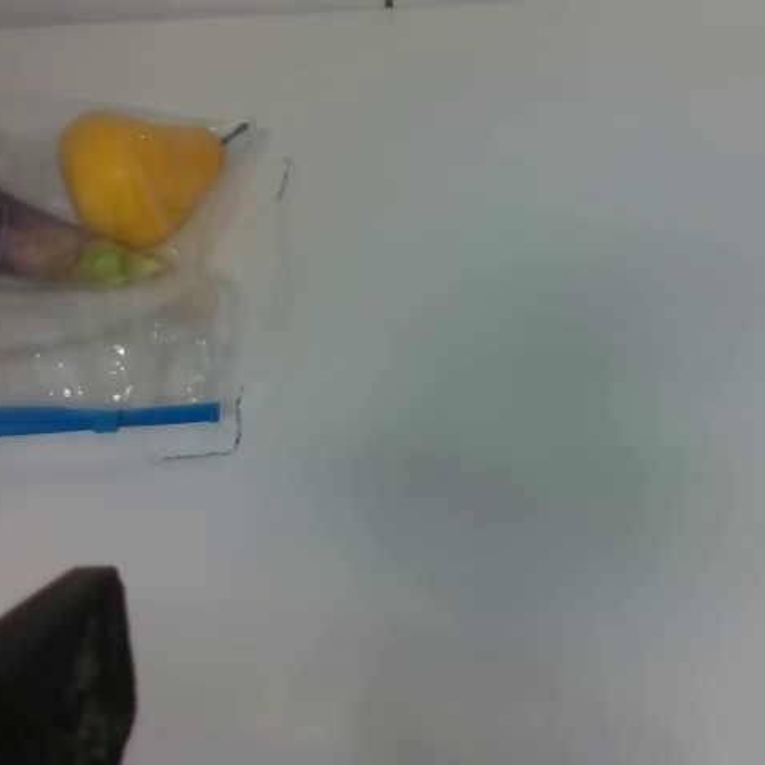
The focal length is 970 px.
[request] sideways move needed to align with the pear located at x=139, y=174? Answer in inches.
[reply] My estimate is 6.1 inches left.
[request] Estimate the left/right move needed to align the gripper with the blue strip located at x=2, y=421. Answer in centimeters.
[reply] Roughly 21.2 centimeters left.
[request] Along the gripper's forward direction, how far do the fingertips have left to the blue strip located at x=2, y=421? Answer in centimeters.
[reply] 33.0 centimeters in the pointing direction.
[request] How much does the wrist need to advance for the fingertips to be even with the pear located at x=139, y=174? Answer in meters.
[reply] 0.408 meters or so.
